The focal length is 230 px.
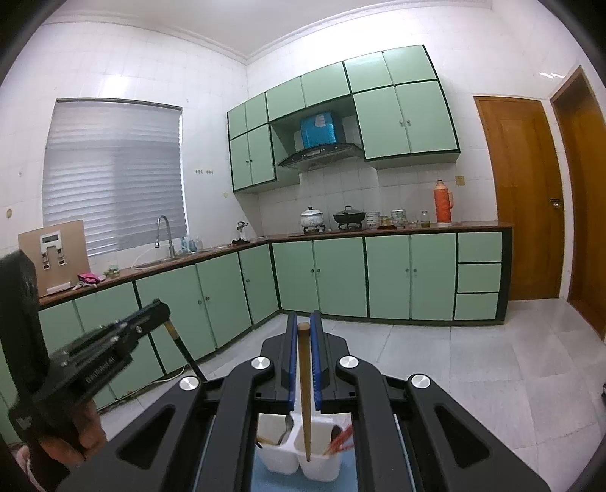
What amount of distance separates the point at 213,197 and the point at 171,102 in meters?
1.216

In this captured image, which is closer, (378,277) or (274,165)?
(378,277)

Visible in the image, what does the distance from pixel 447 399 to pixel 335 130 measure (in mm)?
2353

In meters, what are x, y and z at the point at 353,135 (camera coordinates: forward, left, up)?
(2.173, -0.528, 1.292)

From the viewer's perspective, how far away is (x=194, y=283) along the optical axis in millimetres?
1533

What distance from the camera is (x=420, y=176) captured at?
6.305ft

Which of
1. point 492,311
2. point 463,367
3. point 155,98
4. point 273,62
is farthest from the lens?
point 273,62

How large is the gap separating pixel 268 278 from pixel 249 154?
4.436 feet

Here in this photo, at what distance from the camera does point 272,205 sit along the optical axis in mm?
2867

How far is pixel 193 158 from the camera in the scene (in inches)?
81.67

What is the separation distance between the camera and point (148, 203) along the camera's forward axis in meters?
1.685

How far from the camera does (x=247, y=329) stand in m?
2.014

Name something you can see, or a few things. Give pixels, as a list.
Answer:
- blue mat [261,479]
- brown wooden chopstick [304,386]

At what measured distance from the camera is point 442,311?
1.562 m

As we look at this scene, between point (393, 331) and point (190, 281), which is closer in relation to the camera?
point (190, 281)

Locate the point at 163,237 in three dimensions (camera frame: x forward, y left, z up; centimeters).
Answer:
(180.3, 123.9, 18.1)

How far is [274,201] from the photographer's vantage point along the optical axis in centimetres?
283.8

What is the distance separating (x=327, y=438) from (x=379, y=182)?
2245mm
